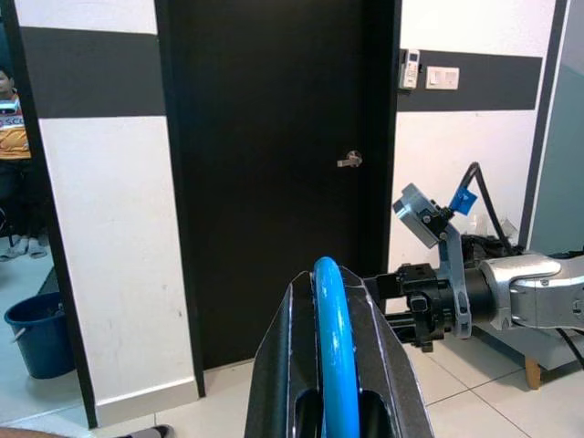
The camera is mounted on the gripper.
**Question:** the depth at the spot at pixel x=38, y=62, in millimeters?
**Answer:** 920 millimeters

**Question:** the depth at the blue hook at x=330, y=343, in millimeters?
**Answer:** 69 millimeters

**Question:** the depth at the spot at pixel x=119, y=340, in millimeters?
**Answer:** 1127 millimeters

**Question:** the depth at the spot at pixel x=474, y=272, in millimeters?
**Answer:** 319 millimeters

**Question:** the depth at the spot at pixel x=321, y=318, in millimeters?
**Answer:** 75 millimeters

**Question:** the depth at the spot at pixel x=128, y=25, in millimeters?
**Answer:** 965 millimeters

